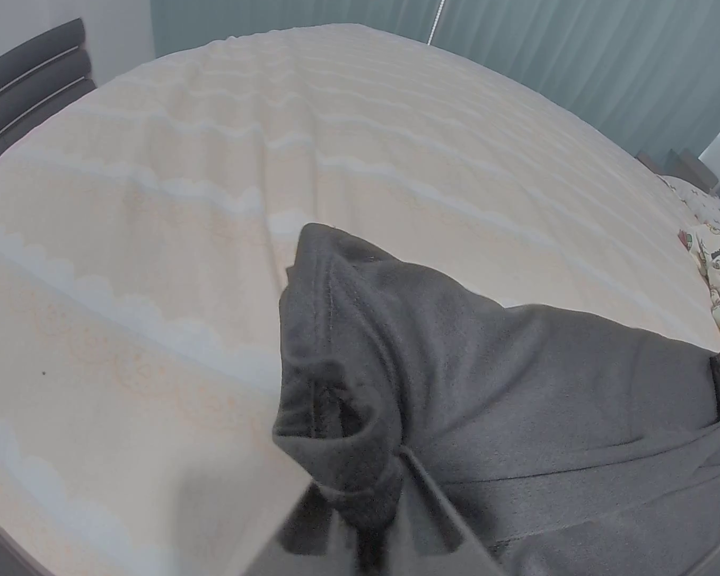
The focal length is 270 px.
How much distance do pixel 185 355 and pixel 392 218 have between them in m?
0.12

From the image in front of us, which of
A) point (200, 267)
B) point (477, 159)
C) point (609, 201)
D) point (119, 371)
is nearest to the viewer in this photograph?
point (119, 371)

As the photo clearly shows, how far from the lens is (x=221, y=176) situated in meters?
0.15

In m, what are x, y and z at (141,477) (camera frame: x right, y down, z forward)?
(-0.071, 0.058, 0.061)

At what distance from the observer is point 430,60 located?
54.0 centimetres

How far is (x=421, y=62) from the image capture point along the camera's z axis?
0.49 metres

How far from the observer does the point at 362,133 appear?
0.21 metres

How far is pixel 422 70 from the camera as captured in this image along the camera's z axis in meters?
0.43

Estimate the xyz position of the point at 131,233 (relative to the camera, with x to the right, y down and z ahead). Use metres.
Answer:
(-0.113, -0.028, 0.112)

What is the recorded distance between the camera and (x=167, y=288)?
0.10m

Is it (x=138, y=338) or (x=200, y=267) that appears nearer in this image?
(x=138, y=338)

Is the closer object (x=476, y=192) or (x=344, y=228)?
(x=344, y=228)

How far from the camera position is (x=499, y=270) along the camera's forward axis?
0.15 metres

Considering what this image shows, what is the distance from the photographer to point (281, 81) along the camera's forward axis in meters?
0.26

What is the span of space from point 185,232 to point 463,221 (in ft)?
0.51

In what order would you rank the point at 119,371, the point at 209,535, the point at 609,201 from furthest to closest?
the point at 609,201, the point at 119,371, the point at 209,535

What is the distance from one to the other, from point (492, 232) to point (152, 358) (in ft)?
0.63

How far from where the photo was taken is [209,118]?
7.44 inches

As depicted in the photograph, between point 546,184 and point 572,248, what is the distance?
0.317 feet

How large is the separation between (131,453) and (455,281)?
0.15 m

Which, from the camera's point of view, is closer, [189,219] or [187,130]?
[189,219]

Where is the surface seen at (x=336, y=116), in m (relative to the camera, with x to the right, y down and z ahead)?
(-0.021, -0.149, 0.219)

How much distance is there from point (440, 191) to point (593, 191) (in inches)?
11.20
